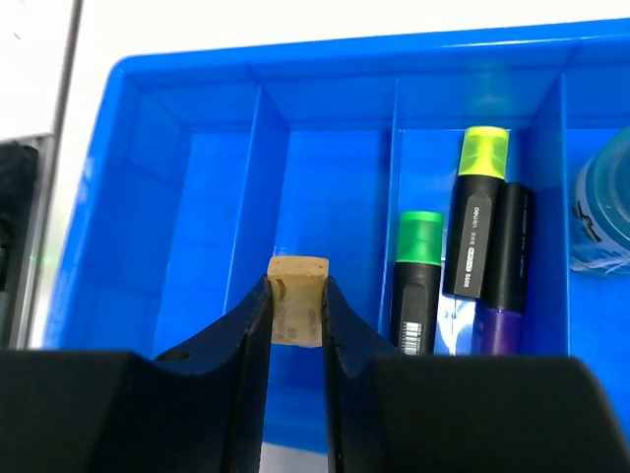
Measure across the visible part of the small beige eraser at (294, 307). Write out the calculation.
True size ≈ 3.2 cm
Edges: (291, 344), (299, 256)
Apparent size = sqrt((299 - 291)^2 + (344 - 256)^2) = 88 px
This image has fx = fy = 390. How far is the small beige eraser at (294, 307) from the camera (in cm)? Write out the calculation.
Distance from the camera = focal length * true size / apparent size = 390 * 3.2 / 88 = 14.2 cm
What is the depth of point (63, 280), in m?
0.209
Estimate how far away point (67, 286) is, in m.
0.208
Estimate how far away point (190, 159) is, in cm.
29.8
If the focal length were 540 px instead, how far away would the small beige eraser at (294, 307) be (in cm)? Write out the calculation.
Distance from the camera = focal length * true size / apparent size = 540 * 3.2 / 88 = 19.6 cm
